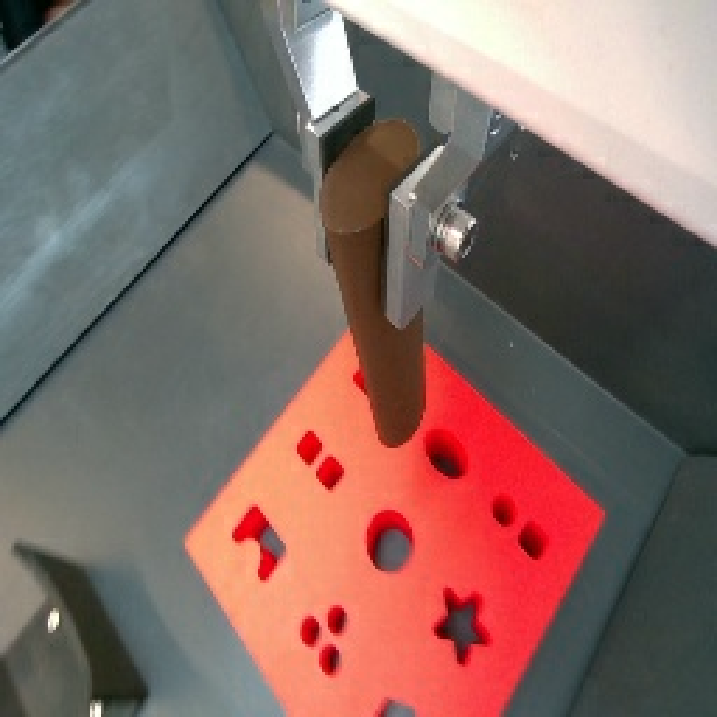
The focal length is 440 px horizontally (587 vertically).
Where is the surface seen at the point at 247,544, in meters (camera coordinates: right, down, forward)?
(-0.080, 0.109, 0.340)

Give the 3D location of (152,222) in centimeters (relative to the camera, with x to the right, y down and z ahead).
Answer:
(-23.7, -12.2, 52.0)

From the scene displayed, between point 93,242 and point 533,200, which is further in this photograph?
point 93,242

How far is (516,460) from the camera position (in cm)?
33.8

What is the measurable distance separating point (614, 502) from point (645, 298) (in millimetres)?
129

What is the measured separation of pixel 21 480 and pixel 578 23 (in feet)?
1.79

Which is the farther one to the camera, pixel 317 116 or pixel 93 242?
pixel 93 242

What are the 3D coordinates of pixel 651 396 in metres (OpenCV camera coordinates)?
(0.258, 0.024, 0.371)

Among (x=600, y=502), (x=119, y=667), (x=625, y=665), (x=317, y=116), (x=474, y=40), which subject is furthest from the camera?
(x=600, y=502)

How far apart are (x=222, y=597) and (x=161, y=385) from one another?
0.673 feet

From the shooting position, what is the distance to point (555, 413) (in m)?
0.40

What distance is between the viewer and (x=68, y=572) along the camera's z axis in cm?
37.0

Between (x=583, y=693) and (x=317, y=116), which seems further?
(x=583, y=693)

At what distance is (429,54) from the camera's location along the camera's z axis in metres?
0.08

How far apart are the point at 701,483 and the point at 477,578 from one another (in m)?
0.19

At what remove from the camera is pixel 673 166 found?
6.0 cm

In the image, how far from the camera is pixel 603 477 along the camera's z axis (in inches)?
14.67

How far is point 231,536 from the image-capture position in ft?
1.13

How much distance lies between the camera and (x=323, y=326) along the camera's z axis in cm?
46.2

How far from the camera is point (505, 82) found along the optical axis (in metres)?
0.07

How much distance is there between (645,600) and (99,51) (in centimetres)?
65.9

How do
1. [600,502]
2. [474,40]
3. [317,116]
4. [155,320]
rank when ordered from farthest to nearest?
[155,320] → [600,502] → [317,116] → [474,40]

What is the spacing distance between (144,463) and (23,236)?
9.17 inches
